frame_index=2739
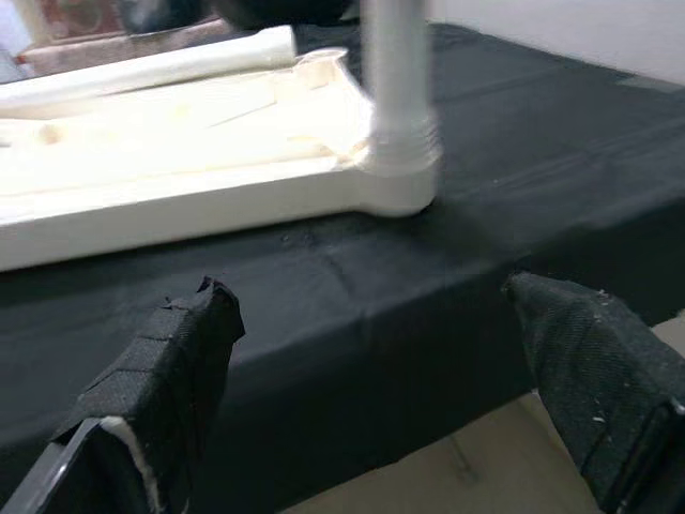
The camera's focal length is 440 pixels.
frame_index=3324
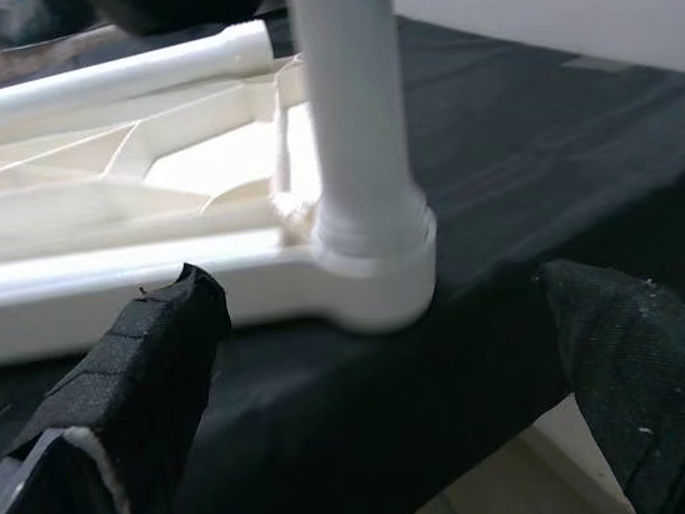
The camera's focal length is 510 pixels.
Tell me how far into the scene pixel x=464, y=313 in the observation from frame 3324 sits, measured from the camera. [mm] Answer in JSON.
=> {"result_mm": 230}
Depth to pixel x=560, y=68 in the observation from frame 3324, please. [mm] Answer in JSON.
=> {"result_mm": 462}
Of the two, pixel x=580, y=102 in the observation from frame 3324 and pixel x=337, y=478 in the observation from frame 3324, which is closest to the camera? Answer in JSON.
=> {"result": "pixel x=337, y=478 in the observation from frame 3324"}
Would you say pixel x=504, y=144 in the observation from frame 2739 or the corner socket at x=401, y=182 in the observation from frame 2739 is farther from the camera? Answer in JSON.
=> {"result": "pixel x=504, y=144 in the observation from frame 2739"}
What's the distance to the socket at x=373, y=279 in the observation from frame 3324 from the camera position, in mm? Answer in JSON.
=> {"result_mm": 210}
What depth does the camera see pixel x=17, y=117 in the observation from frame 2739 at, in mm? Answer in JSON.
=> {"result_mm": 449}
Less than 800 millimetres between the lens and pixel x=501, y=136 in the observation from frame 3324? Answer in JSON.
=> {"result": true}
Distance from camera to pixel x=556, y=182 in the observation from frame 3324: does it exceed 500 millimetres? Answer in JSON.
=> {"result": false}
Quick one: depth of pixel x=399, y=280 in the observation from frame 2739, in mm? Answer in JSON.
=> {"result_mm": 233}
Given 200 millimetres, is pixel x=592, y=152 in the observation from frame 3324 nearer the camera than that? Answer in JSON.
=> {"result": false}
